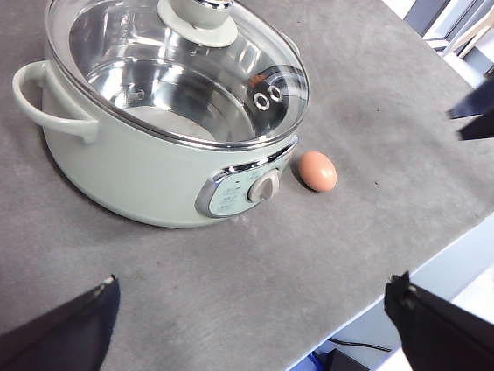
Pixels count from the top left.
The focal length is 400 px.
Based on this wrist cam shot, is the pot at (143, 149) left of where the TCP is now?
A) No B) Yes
B
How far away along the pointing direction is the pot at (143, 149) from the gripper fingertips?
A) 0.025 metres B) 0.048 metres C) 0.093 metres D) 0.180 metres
D
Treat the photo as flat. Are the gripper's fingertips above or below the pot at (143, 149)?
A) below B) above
A
